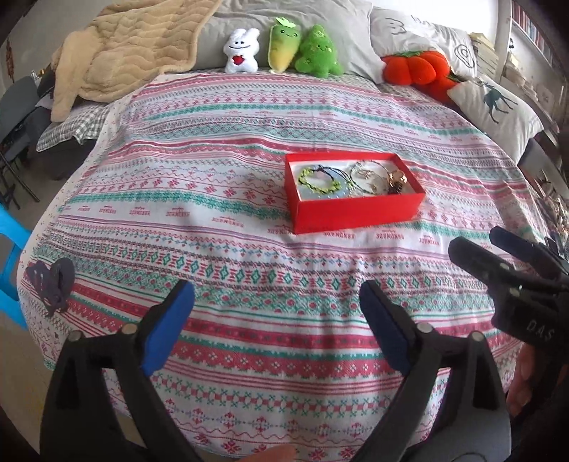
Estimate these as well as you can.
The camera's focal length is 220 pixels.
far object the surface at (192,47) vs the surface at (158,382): The surface at (192,47)
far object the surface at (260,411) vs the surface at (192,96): The surface at (192,96)
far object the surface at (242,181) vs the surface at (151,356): The surface at (242,181)
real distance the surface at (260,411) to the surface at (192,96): 25 inches
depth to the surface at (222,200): 11 inches
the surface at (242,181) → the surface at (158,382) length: 11 inches
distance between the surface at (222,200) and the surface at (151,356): 9 inches
